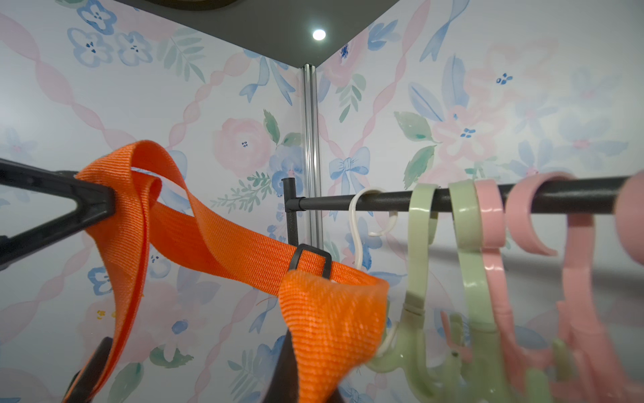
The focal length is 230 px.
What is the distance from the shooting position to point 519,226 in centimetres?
11.5

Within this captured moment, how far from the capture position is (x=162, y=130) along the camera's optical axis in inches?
18.32

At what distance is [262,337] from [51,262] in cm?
44.9

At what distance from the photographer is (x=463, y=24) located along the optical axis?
0.355 meters

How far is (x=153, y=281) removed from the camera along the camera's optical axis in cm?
46.2

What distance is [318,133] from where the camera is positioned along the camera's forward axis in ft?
2.155

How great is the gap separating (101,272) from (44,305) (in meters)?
0.083

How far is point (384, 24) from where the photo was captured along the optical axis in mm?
471

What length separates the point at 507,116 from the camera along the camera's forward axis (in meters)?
0.314

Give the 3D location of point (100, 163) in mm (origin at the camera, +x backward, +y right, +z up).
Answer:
(-124, -113, 20)

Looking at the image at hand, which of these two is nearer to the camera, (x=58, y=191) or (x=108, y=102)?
(x=58, y=191)

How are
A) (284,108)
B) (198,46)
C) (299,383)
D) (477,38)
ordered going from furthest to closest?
(284,108)
(198,46)
(477,38)
(299,383)

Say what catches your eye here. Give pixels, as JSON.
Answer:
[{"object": "black buckle", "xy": [310, 258]}]

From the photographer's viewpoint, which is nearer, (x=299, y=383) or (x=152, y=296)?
(x=299, y=383)

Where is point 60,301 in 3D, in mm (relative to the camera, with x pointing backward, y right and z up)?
(-389, -428, -160)

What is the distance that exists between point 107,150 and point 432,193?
1.751 ft

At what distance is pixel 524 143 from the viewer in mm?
301

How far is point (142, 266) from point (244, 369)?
1.906ft
